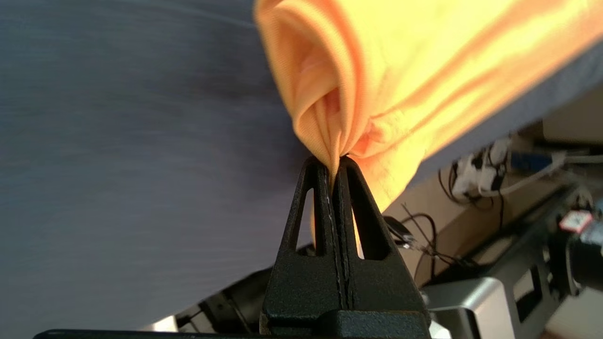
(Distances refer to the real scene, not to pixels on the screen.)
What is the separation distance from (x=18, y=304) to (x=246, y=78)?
0.434 ft

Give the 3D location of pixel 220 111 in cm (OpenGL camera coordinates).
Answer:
(-3.5, 2.6, -13.2)

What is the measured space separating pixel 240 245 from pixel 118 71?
3.86 inches

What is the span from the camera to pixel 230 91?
13.2 cm

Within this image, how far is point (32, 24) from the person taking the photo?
0.325 feet

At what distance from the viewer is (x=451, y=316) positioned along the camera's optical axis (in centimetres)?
30.9

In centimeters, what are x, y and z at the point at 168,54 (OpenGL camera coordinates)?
(-5.1, 4.5, -11.8)

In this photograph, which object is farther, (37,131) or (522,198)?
(522,198)

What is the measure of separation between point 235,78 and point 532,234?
0.387m

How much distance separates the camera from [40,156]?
4.22 inches

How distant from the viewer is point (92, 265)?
0.126 meters

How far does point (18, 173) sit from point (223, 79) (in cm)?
8.0

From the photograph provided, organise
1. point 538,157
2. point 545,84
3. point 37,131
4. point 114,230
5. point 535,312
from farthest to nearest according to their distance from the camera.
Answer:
1. point 538,157
2. point 535,312
3. point 545,84
4. point 114,230
5. point 37,131

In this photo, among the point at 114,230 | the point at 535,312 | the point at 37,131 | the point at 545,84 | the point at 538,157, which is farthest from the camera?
the point at 538,157

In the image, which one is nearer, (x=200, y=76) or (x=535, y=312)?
(x=200, y=76)

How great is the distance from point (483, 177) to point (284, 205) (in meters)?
1.105

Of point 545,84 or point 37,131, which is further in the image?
point 545,84

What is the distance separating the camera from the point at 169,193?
0.434 ft

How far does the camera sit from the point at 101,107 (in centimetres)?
11.2

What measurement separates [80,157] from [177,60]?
0.168ft

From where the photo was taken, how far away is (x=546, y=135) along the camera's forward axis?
1.089 meters

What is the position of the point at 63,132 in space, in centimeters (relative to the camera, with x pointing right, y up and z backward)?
(-8.5, 1.4, -10.9)

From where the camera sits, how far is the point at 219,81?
0.129 m
